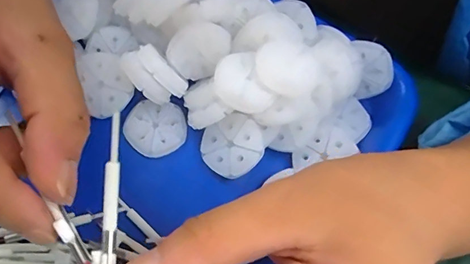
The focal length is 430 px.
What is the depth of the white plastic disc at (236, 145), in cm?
25.9
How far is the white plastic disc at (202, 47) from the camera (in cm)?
26.0
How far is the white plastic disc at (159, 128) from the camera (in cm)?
27.1
